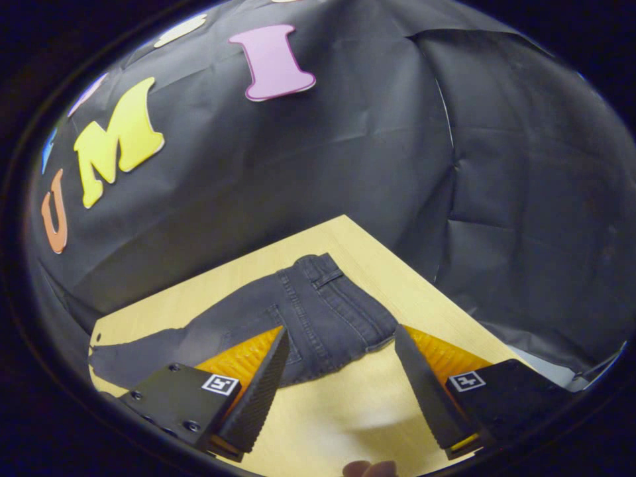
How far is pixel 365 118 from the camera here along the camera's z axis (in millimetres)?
471

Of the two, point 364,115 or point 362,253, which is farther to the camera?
point 364,115

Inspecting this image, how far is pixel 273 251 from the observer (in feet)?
1.662

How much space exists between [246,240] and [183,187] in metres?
0.236

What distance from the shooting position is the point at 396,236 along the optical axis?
0.621 meters

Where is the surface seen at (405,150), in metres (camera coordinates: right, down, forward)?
(0.243, -0.291, 0.518)

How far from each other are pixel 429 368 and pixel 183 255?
60.5 cm

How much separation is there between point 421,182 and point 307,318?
54.4cm

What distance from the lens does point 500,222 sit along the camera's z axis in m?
0.508

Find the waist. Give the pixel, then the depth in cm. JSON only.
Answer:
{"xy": [328, 301], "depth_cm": 26.1}

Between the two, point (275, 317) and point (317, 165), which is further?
point (317, 165)

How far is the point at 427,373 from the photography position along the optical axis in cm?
7.0

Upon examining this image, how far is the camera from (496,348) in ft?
0.409

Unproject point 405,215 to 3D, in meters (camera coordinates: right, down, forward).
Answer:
(0.262, -0.081, 0.597)

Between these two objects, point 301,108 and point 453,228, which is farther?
point 453,228

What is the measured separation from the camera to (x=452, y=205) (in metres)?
0.628

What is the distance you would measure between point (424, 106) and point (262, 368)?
2.384 ft

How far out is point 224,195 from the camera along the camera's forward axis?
0.471 metres
